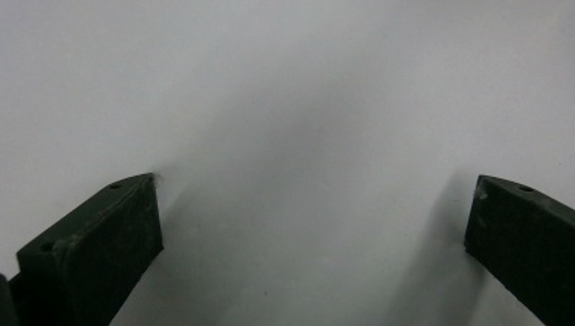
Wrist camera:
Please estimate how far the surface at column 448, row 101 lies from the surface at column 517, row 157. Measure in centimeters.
2.8 centimeters
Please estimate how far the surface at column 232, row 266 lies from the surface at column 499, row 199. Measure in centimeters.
7.3 centimeters
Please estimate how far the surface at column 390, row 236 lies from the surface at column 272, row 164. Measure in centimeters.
4.3 centimeters
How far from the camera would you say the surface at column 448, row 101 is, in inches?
4.4 inches
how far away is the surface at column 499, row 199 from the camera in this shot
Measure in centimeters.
7.6 centimeters
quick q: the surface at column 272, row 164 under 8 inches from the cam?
yes
